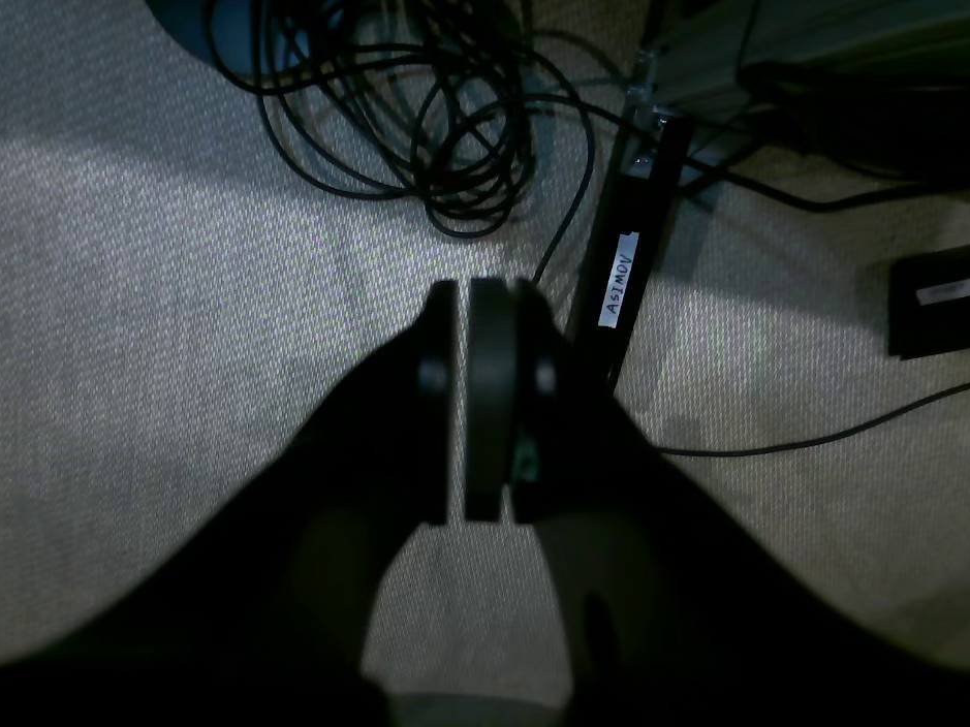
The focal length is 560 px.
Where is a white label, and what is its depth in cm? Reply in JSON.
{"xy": [626, 262], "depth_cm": 65.8}
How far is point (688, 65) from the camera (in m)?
0.463
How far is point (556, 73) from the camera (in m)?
0.651
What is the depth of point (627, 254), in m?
0.655
